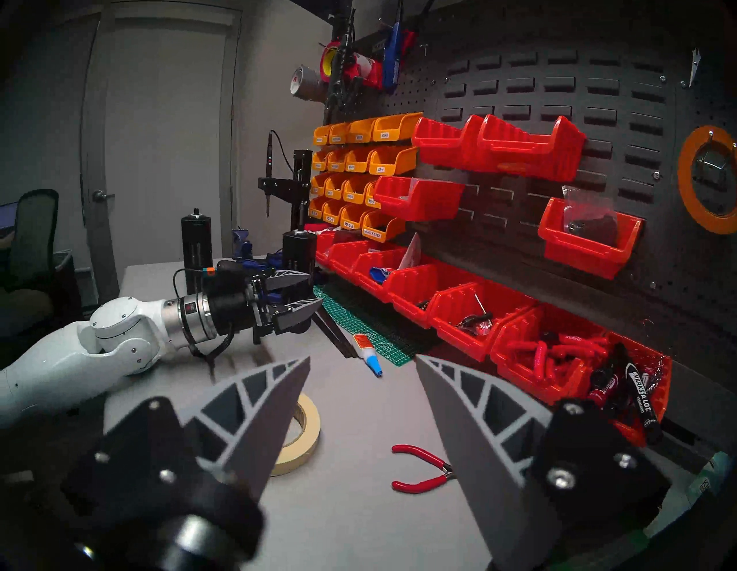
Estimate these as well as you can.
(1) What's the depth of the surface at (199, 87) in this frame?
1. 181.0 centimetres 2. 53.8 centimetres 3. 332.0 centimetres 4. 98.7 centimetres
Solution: 1
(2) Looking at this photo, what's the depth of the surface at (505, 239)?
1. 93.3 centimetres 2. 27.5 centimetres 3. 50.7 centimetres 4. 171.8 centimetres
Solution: 3
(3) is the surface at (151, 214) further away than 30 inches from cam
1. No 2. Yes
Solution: 2
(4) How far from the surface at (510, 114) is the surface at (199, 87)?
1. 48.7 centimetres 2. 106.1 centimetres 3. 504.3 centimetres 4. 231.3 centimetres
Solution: 4
